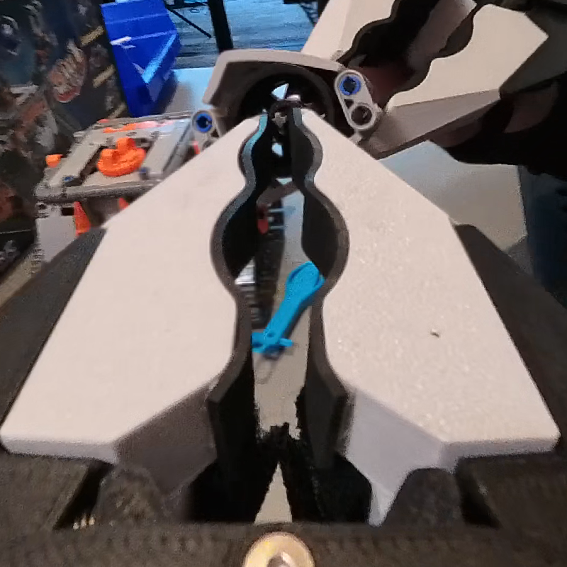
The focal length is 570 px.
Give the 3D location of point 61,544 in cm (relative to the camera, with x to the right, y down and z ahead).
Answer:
(-2.0, 2.2, 5.7)

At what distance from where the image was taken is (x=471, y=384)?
0.240 feet

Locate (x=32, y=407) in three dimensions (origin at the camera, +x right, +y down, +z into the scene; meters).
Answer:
(-0.029, 0.013, 0.071)

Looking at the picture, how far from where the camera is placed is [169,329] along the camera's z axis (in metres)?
0.079

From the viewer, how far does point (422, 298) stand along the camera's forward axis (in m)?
0.083

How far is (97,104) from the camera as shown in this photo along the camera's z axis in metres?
0.553

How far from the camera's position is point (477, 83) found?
178 millimetres

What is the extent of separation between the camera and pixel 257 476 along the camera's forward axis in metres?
0.296

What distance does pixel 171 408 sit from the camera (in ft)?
0.231

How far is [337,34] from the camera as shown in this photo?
0.550 ft

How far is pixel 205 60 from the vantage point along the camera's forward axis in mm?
3047
